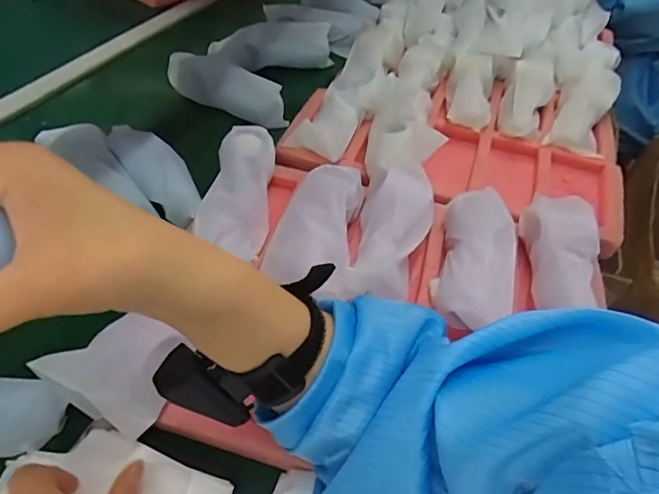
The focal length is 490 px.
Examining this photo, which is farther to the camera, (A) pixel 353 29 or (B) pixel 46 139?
(A) pixel 353 29

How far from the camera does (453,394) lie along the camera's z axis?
0.273m

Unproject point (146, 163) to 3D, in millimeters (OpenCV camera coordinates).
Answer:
(-206, -94, 555)

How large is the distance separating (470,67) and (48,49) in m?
0.778

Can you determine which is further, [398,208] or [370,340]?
[398,208]

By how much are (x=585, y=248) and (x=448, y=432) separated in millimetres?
321

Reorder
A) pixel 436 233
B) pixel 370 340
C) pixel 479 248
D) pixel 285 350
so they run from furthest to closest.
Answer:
pixel 436 233 → pixel 479 248 → pixel 370 340 → pixel 285 350

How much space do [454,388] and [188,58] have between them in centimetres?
64.5

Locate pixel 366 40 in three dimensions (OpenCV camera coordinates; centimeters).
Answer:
(5.6, -31.3, 74.7)

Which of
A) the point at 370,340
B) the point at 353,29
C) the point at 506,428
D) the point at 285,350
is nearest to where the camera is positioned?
the point at 506,428

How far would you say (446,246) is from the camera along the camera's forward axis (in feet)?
1.770

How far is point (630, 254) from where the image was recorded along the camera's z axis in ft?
2.887

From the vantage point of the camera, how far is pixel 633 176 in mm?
1104

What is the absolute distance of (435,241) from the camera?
0.548 m

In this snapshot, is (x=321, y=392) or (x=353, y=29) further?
(x=353, y=29)

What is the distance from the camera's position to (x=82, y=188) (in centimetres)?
20.9

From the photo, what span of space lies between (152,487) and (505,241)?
376mm

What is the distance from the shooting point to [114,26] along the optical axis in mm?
943

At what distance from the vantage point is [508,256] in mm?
483

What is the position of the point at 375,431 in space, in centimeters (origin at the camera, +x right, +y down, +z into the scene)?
(2.9, 11.7, 31.3)

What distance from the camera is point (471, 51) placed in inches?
30.07

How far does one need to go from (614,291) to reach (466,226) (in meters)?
0.444

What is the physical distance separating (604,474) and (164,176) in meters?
0.487
